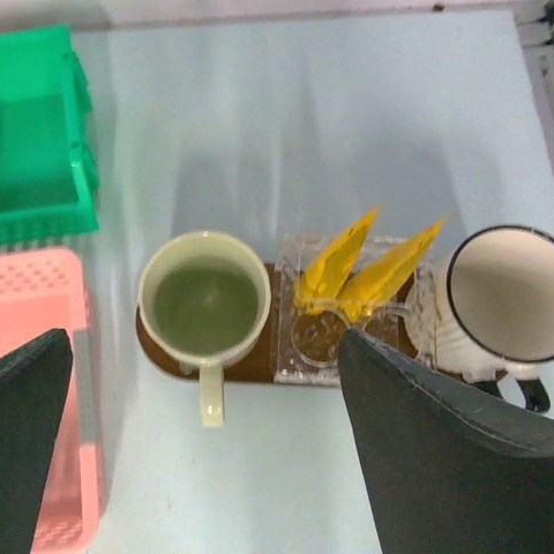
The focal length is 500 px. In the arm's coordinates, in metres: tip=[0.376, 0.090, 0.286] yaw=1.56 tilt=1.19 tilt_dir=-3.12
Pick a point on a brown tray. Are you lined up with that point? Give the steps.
Brown tray: at (253, 369)
Where the gripper would land if lowered straight down: (236, 399)
Error right in the image ≈ 0.015 m
Error up in the image ≈ 0.021 m
Image right, in the arm's axes = (cos(yaw), sin(yaw)) = (cos(1.56), sin(1.56)) = (0.011, 1.000)
Image up, in the arm's axes = (-sin(yaw), cos(yaw)) = (-1.000, 0.011)
Move = error right · image right + error up · image up = 0.015 · (0.011, 1.000) + 0.021 · (-1.000, 0.011) = (-0.021, 0.015) m
New position = tip + move = (0.376, 0.090) + (-0.021, 0.015) = (0.355, 0.105) m
Distance to move = √((-0.021)² + 0.015²) = 0.026 m
Lined up (within 0.02 m)? 0.026 ≥ 0.02, so no
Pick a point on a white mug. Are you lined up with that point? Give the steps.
White mug: at (504, 299)
Where the gripper would land if lowered straight down: (236, 399)
Error right in the image ≈ 0.188 m
Error up in the image ≈ 0.059 m
Image right, in the arm's axes = (cos(yaw), sin(yaw)) = (cos(1.56), sin(1.56)) = (0.011, 1.000)
Image up, in the arm's axes = (-sin(yaw), cos(yaw)) = (-1.000, 0.011)
Move = error right · image right + error up · image up = 0.188 · (0.011, 1.000) + 0.059 · (-1.000, 0.011) = (-0.057, 0.189) m
New position = tip + move = (0.376, 0.090) + (-0.057, 0.189) = (0.319, 0.279) m
Distance to move = √((-0.057)² + 0.189²) = 0.197 m
Lined up (within 0.02 m)? 0.197 ≥ 0.02, so no
